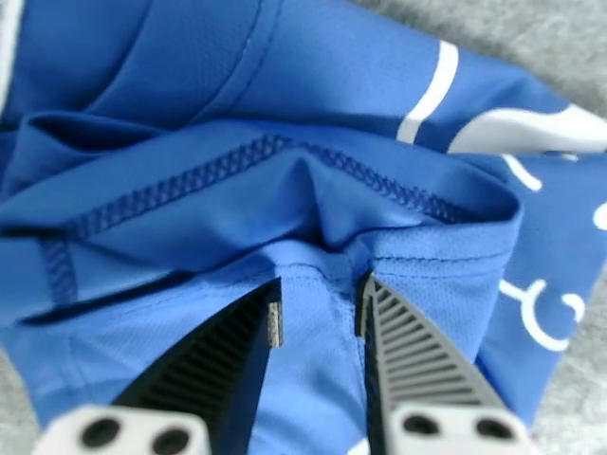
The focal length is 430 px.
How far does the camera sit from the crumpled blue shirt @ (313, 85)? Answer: 109 mm
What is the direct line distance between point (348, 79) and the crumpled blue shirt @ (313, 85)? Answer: 9 mm
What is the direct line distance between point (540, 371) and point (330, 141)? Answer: 96 mm
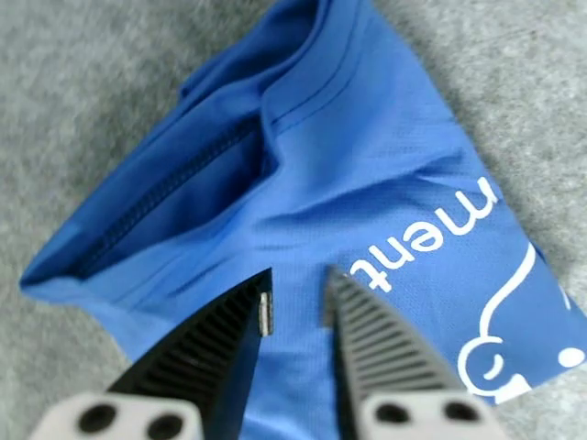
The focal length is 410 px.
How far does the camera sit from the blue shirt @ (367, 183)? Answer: 154 mm
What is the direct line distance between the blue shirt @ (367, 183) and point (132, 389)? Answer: 105 mm
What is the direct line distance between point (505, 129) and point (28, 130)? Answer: 181 mm
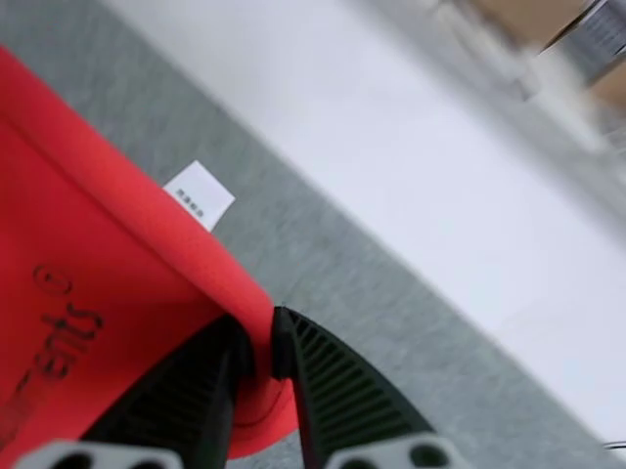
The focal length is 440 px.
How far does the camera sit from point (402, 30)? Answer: 432 mm
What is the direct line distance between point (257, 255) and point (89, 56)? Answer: 282 mm
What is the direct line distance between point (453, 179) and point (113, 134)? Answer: 356 mm
